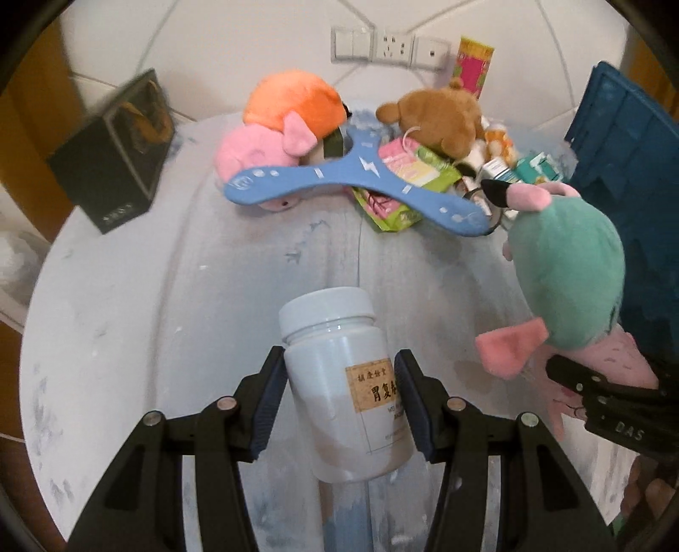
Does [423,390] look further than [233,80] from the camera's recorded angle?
No

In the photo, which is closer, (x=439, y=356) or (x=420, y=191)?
(x=439, y=356)

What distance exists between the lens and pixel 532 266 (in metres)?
0.128

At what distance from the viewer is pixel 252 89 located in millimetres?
420

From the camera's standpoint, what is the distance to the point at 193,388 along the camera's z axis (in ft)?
0.642

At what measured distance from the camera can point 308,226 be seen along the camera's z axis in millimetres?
280

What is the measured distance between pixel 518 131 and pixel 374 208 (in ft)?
1.887

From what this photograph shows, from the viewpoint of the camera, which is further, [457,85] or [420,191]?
[457,85]

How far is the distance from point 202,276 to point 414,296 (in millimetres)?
217

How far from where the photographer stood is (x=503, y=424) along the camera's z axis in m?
0.066

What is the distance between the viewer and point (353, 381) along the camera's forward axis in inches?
3.70

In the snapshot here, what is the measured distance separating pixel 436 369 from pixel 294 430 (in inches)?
5.18

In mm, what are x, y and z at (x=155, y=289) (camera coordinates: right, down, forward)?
(-205, 3, 240)

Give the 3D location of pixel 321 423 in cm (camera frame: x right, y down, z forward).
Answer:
(-0.7, 5.3, 9.1)

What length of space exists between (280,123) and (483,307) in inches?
11.59

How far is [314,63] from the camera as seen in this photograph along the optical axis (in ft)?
1.271

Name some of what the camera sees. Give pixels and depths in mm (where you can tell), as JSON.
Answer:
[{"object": "blue container", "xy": [628, 149]}, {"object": "black box", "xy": [115, 157]}, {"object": "orange plush", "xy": [293, 100], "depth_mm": 239}, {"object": "white bottle", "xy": [327, 314], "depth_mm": 103}, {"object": "pale round table", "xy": [178, 306], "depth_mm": 232}]

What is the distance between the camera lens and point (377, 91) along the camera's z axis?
1.482 feet
